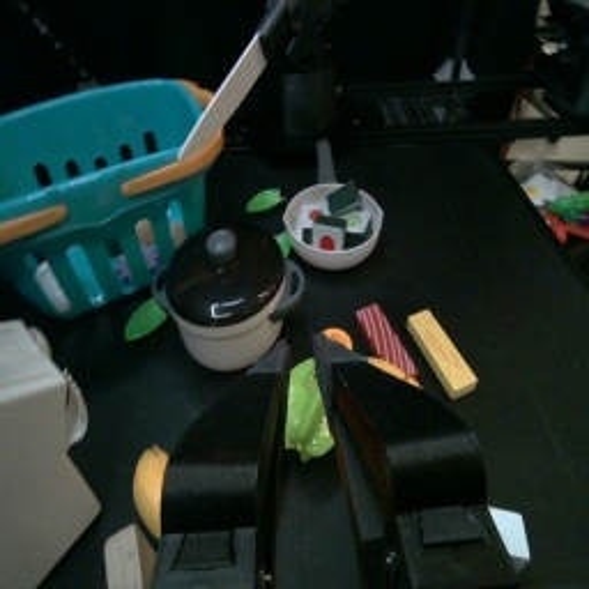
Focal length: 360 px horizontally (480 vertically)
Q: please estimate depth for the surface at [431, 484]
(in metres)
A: About 0.07 metres from the camera.
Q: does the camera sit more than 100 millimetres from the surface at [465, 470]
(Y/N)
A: N
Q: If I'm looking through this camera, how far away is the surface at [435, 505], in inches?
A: 3 inches.
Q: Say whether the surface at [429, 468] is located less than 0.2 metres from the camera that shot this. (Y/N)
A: Y
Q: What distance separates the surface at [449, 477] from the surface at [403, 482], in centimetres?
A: The distance is about 1 centimetre.
